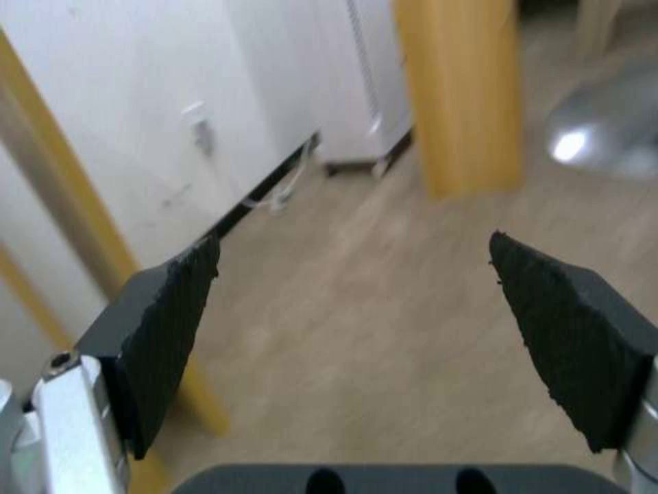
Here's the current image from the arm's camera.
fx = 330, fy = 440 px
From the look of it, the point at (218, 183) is 134.1 cm from the camera.
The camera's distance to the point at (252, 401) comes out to 66.4 cm.
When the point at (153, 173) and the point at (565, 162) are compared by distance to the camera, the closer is the point at (565, 162).
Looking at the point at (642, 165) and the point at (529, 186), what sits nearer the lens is the point at (642, 165).
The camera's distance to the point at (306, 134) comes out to 168.3 cm.
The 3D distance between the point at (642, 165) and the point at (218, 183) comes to 126.9 cm.
